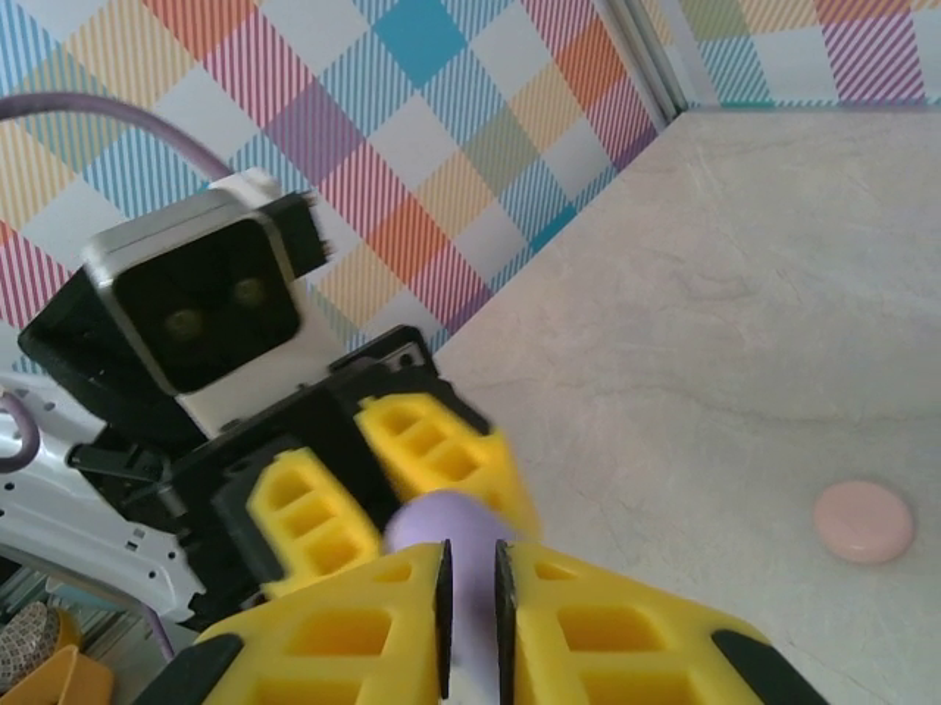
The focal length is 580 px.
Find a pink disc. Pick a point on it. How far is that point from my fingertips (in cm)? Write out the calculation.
Where the fingertips would meet: at (472, 572), depth ≈ 9.3 cm
Pink disc: at (865, 522), depth ≈ 33.1 cm
Forward = object depth - fingertip depth = 33.1 - 9.3 = 23.8 cm
Right of the fingertips ≈ 23.1 cm
Down from the fingertips ≈ 6.2 cm
Straight-line distance = √(forward² + right² + down²) = √(23.8² + 23.1² + 6.2²) = 33.7 cm
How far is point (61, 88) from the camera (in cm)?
57.2
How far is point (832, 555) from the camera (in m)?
0.345
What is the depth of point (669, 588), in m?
0.391
